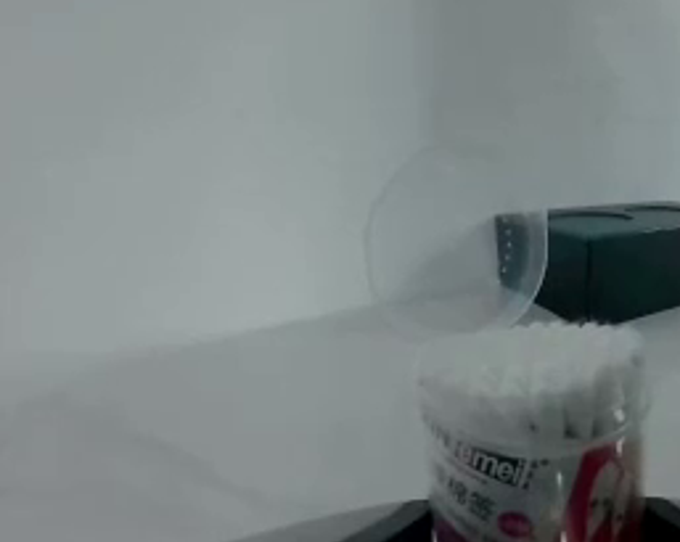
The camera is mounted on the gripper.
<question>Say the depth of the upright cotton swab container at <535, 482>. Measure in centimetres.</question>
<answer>5.5 cm</answer>
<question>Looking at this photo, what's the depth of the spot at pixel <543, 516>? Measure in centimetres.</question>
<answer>5.5 cm</answer>
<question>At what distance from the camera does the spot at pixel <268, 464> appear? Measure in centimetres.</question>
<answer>18.8 cm</answer>
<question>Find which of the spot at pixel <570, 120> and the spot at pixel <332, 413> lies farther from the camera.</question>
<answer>the spot at pixel <570, 120></answer>
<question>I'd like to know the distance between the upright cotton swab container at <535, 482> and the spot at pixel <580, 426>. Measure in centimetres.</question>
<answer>1.3 cm</answer>
